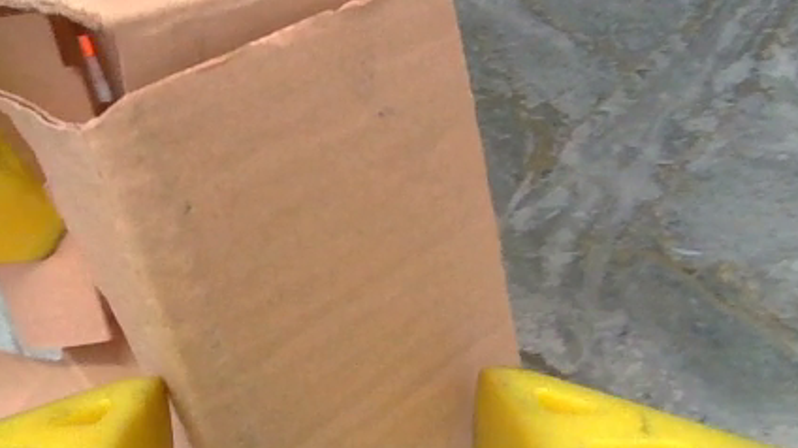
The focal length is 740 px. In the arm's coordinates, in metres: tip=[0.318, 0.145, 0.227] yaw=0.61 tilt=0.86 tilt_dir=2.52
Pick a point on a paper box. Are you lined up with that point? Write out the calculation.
Paper box: at (264, 145)
Going straight down, the gripper lands at: (323, 407)
Offset right in the image: about 0.004 m
Offset up in the image: about 0.027 m
Image right, in the arm's axes = (cos(yaw), sin(yaw)) = (cos(0.61), sin(0.61)) = (0.820, 0.573)
Image up, in the arm's axes = (-sin(yaw), cos(yaw)) = (-0.573, 0.820)
Move = offset right * image right + offset up * image up = 0.004 * (0.820, 0.573) + 0.027 * (-0.573, 0.820) = (-0.012, 0.024) m
Target = tip + move = (0.318, 0.145) + (-0.012, 0.024) = (0.306, 0.169) m
Distance to move = sqrt((-0.012)^2 + 0.024^2) = 0.027 m
Lined up (within 0.02 m)? 0.027 >= 0.02, so no
